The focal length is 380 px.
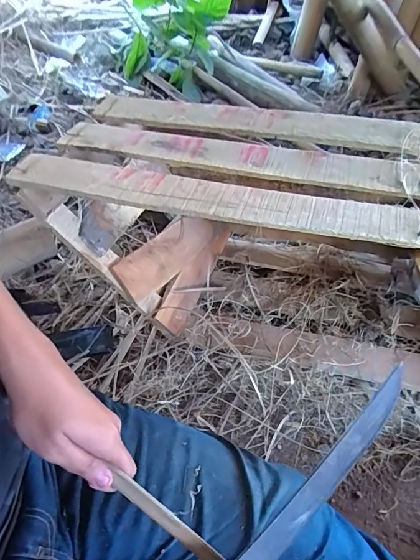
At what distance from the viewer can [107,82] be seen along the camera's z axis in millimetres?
1687

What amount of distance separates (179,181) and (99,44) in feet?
5.00

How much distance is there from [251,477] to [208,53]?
5.334 ft

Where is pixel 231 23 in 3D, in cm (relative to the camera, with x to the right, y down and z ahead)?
(10.9, -108.6, 196.2)

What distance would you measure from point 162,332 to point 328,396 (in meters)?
0.35

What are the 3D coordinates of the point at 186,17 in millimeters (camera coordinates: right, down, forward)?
(-67, -855, 1520)

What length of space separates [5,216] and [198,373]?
72.3cm

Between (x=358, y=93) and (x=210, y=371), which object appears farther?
(x=358, y=93)

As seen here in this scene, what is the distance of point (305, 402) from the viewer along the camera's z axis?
0.68 metres

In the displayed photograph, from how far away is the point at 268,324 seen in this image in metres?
0.78

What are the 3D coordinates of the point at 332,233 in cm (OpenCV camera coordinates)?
(16.0, -5.2, 50.1)

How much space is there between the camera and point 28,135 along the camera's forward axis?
1393mm

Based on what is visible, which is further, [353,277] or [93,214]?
[353,277]

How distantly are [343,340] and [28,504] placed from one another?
59.2cm

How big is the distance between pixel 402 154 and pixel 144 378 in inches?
22.48

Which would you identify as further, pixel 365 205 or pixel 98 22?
pixel 98 22

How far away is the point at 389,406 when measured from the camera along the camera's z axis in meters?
0.32

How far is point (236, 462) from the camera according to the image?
40.7cm

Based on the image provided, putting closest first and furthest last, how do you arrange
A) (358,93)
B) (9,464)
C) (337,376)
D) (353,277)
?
(9,464) < (337,376) < (353,277) < (358,93)

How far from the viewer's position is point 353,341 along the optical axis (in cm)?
70.7

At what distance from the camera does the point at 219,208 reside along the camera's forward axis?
21.42 inches

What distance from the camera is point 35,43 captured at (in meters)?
1.84

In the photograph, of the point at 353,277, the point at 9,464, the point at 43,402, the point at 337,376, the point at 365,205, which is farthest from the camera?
the point at 353,277
